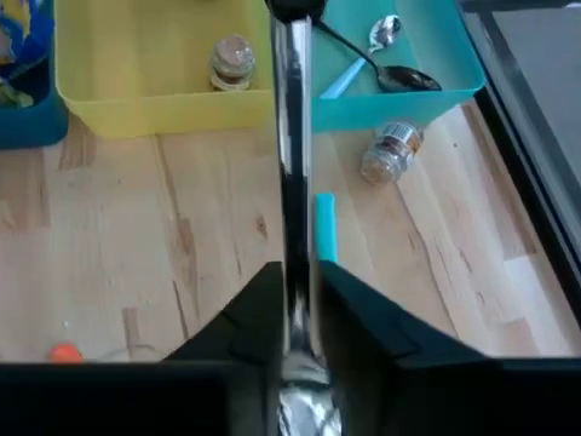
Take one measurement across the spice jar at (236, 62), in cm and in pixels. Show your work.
True size ≈ 3.8 cm
Edge pixels: (211, 62), (254, 62)
Apparent size = 254 - 211 = 43 px
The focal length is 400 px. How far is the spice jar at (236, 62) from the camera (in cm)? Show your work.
Depth = focal length × true size / apparent size = 400 × 3.8 / 43 = 35.3 cm
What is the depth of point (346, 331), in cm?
8.4
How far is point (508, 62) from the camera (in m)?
1.698
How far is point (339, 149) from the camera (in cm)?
39.2
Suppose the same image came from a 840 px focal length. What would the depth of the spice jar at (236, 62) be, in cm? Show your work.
Depth = focal length × true size / apparent size = 840 × 3.8 / 43 = 74.2 cm
